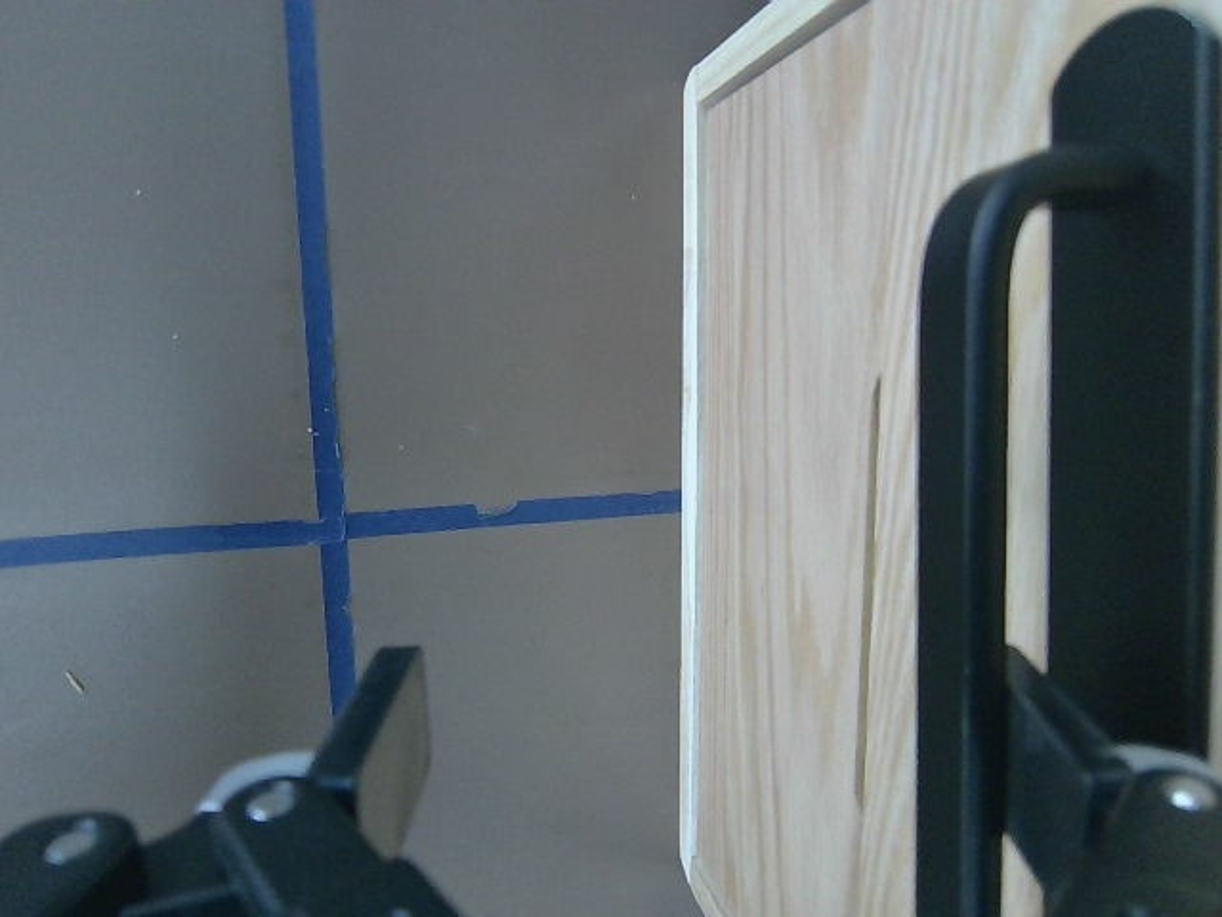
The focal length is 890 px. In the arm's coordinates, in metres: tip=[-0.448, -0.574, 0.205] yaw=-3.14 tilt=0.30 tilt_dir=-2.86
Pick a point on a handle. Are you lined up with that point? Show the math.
Handle: at (961, 478)
Spot straight below the gripper: (524, 496)
Offset right in the picture ≈ 0.028 m
Offset up in the picture ≈ 0.039 m
Picture right, in the arm's axes = (cos(yaw), sin(yaw)) = (cos(-3.14), sin(-3.14)) = (-1.000, -0.002)
Picture up, in the arm's axes = (-sin(yaw), cos(yaw)) = (0.002, -1.000)
Move = offset right · picture right + offset up · picture up = 0.028 · (-1.000, -0.002) + 0.039 · (0.002, -1.000) = (-0.028, -0.039) m
Target = tip + move = (-0.448, -0.574) + (-0.028, -0.039) = (-0.476, -0.613) m
Length of the move = √((-0.028)² + (-0.039)²) = 0.048 m
Lined up (within 0.02 m)? 0.048 ≥ 0.02, so no
